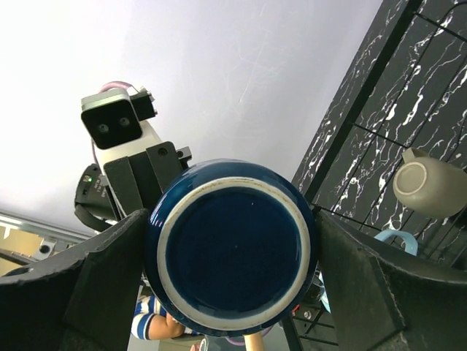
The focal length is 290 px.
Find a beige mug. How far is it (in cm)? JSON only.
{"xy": [430, 186], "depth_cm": 30.0}
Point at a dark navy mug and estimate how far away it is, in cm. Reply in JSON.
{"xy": [230, 255], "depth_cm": 12.5}
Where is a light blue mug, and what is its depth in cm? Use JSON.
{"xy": [411, 243], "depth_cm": 33.0}
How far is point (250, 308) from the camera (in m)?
0.128
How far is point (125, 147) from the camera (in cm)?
25.2
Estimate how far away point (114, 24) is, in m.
0.651
